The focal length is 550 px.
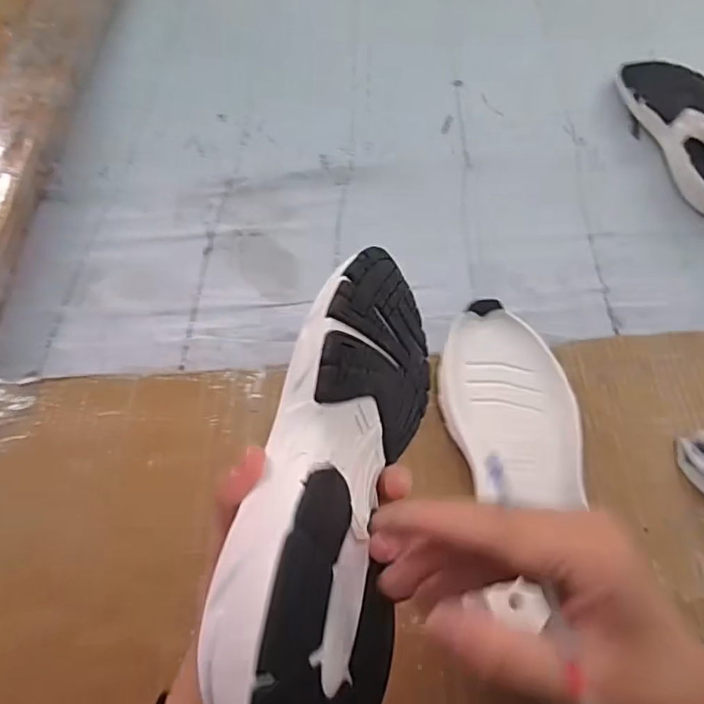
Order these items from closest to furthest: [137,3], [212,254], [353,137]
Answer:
[212,254]
[353,137]
[137,3]

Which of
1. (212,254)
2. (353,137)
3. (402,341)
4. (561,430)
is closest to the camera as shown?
(402,341)

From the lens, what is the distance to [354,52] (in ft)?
2.288

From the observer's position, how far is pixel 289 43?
2.374ft

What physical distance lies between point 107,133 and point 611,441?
2.133ft

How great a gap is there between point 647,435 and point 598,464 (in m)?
0.046

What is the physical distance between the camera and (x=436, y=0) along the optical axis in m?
0.740

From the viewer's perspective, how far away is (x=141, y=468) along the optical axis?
43.3 cm

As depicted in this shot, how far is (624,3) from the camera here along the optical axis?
28.62 inches

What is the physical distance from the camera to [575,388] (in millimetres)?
435

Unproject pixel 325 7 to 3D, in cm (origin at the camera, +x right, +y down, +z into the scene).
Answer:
(-3.6, -50.5, 74.9)

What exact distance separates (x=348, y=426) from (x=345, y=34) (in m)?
0.656

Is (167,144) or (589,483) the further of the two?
(167,144)

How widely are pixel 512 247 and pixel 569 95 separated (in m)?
0.251

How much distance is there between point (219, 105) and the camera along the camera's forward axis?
68.4 cm

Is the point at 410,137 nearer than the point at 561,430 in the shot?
No

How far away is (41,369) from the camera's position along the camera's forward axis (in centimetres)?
52.8

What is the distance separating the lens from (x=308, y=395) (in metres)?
0.259

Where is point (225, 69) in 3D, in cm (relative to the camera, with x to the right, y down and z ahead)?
(-16.9, -38.6, 71.4)

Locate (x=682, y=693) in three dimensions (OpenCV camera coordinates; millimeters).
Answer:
(117, 118, 203)

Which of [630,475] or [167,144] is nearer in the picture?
[630,475]

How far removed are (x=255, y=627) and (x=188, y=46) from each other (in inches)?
30.21

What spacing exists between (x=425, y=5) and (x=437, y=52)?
0.114 meters
